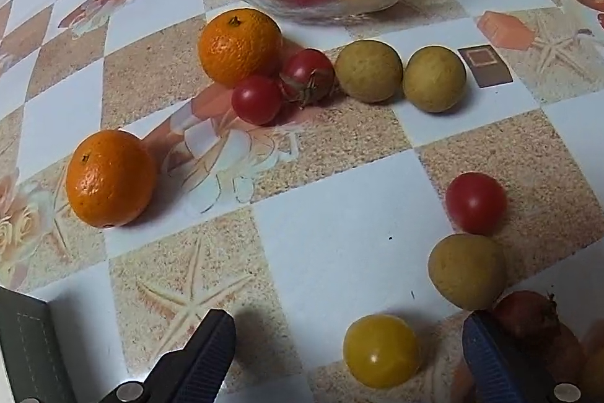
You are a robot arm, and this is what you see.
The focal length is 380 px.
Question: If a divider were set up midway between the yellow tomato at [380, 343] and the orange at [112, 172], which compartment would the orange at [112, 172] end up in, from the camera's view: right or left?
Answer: left

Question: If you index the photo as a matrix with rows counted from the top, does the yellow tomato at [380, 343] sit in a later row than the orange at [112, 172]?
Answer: yes

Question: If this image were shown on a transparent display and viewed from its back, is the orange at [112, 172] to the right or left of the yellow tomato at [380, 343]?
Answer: right

